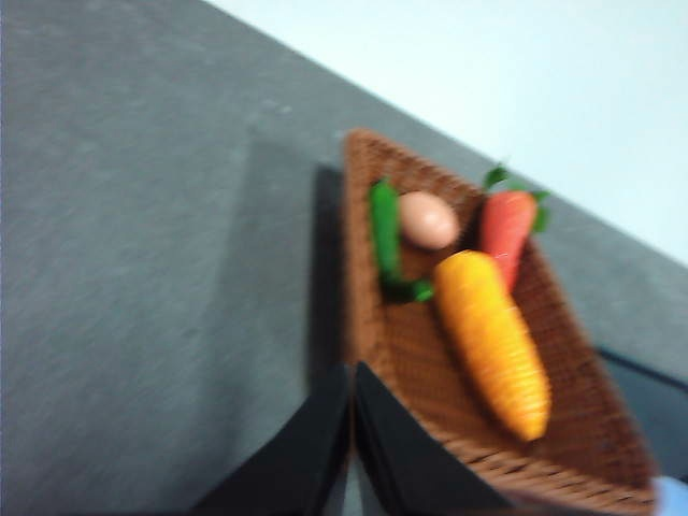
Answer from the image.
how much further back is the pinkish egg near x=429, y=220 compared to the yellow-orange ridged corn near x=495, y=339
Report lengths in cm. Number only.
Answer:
8.9
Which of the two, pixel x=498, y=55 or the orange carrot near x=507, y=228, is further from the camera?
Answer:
pixel x=498, y=55
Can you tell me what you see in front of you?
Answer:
I see a brown tray or basket on a dark grey surface, holding a yellow-orange corn-like item, a red item with green leaves, a pinkish egg-shaped item and a slim green item.
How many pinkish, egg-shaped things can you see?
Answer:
I can see one.
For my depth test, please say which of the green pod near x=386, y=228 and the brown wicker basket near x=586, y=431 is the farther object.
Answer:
green pod
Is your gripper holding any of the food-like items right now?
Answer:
No, none of the food-like items is between my dark gripper tips.
